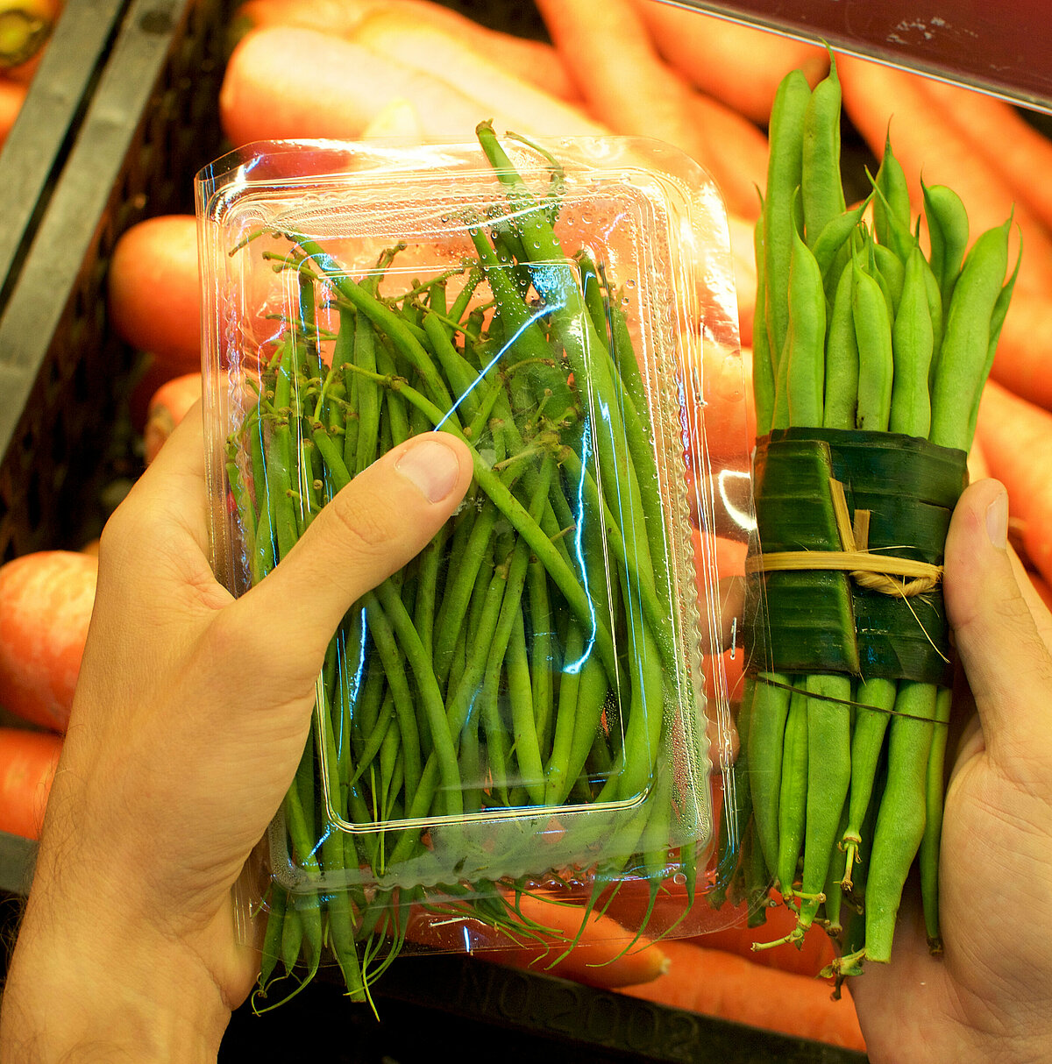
<question>Give me the depth of the orange carrot at x=347, y=93.</question>
<answer>The camera is 364 mm from the orange carrot at x=347, y=93.</answer>
<question>distance camera the point at x=848, y=902</question>
<answer>Depth: 253 mm.</answer>
<question>Roughly how far is the orange carrot at x=347, y=93 from the banana leaf wrap at x=833, y=596 in the actual scene?</question>
<answer>That's roughly 207 mm.</answer>
<question>Are the camera and the banana leaf wrap separated by more than 590 mm?</question>
<answer>No</answer>
